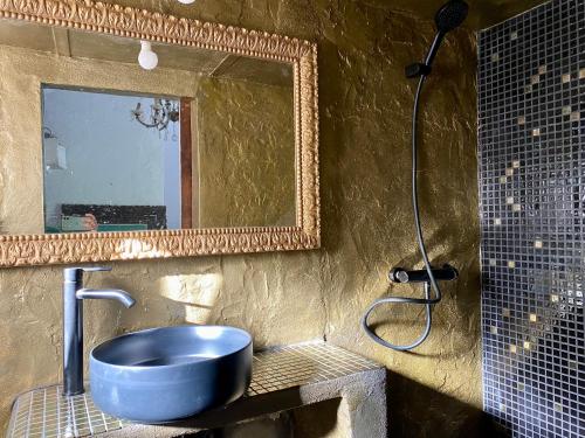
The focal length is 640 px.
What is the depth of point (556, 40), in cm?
210.7
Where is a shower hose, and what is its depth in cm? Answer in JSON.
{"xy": [425, 257], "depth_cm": 210.6}
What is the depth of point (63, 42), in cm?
170.5
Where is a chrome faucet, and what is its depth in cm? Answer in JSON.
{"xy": [77, 322], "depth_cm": 164.6}
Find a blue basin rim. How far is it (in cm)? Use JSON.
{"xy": [170, 372], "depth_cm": 144.0}
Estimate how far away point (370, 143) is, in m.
2.164
